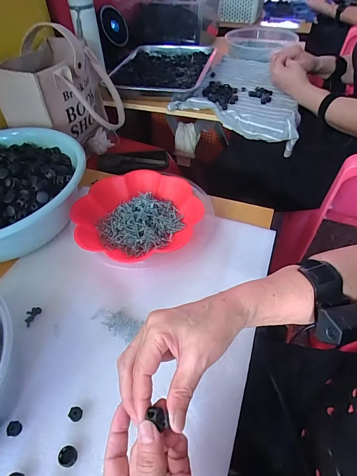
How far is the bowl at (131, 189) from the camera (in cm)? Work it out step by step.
Endpoints: (70, 215), (203, 215)
Physical size ≈ 22.7 cm
Size in the image = 203 - 70 = 133 px
Focal length ≈ 300 px
Depth = focal length * physical size / size in the image = 300 * 22.7 / 133 = 51.2 cm
